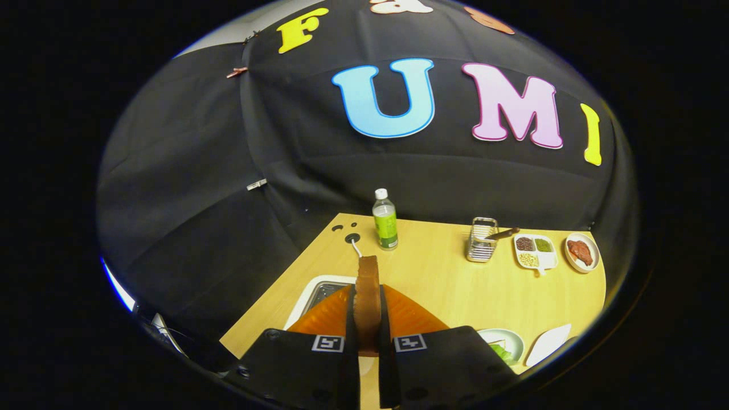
So which is further, the surface at x=221, y=205 or the brown-crusted bread slice at x=368, y=296?
A. the surface at x=221, y=205
B. the brown-crusted bread slice at x=368, y=296
Answer: A
What's the distance from my viewpoint to the pale wood-grain worktop at x=455, y=285?
A. 41 cm
B. 81 cm
Answer: A
Tell me if the surface at x=353, y=127 is farther away than the surface at x=489, y=332.
A. No
B. Yes
Answer: B
Which of these two is further from the camera: the surface at x=276, y=102, the surface at x=484, y=148?
A. the surface at x=276, y=102
B. the surface at x=484, y=148
Answer: A
Given the green-labelled bottle at x=385, y=222 and the surface at x=228, y=277, return the one farther from the camera.
A. the green-labelled bottle at x=385, y=222
B. the surface at x=228, y=277
Answer: B
